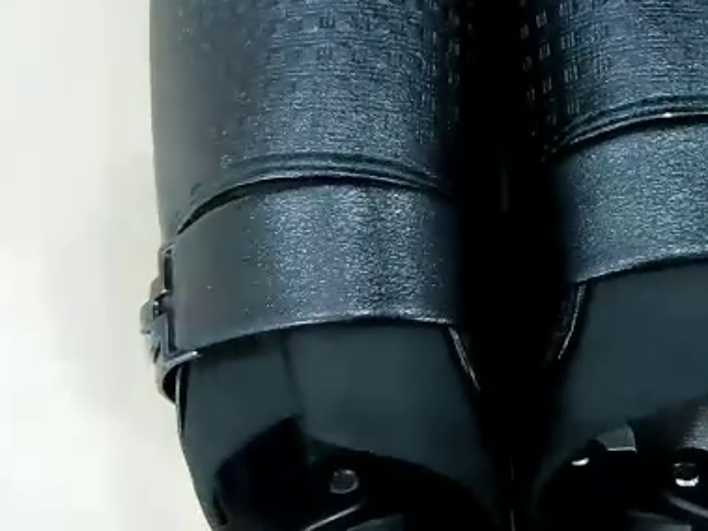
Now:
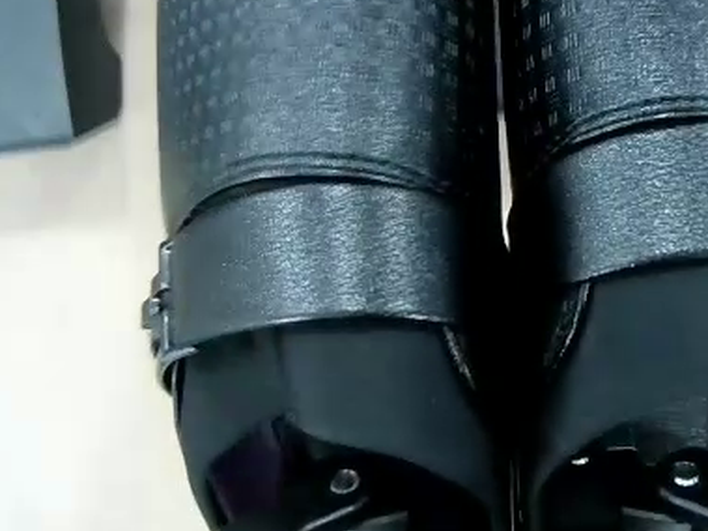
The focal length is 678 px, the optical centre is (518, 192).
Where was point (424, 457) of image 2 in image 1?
moved
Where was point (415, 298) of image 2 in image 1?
moved
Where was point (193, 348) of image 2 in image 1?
on the gripper
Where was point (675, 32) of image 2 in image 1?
moved
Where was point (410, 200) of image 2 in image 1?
moved
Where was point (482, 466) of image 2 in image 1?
on the gripper
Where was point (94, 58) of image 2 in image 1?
out of view
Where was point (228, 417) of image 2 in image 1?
on the gripper
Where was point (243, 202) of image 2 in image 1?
moved
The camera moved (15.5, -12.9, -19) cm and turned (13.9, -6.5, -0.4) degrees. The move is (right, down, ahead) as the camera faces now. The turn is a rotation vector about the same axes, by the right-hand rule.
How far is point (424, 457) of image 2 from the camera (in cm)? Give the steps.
In image 1: it moved, so can't triangulate
Estimated depth ≈ 9.7 cm
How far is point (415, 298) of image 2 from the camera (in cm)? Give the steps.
In image 1: it moved, so can't triangulate
Estimated depth ≈ 10.1 cm
